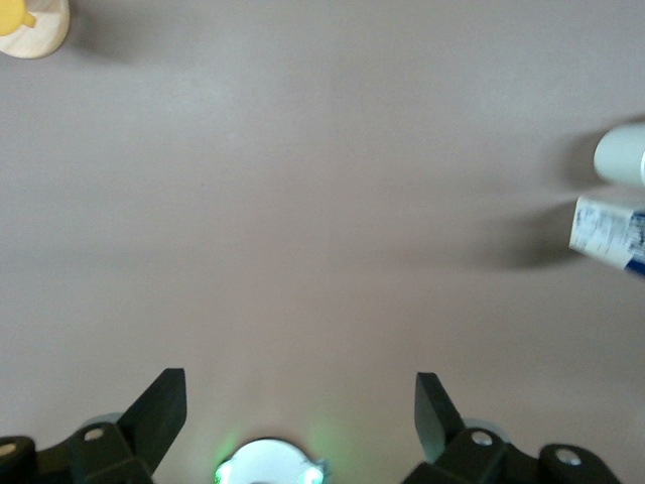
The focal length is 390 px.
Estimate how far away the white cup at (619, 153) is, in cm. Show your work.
True size ≈ 7.4 cm
Edges: (619, 126), (619, 182)
Size in the image = 182 − 126 = 56 px
Distance = focal length × true size ÷ size in the image = 390 × 7.4 ÷ 56 = 51.5 cm
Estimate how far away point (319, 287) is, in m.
0.611
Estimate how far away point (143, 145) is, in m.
0.561
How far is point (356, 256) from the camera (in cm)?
59.4
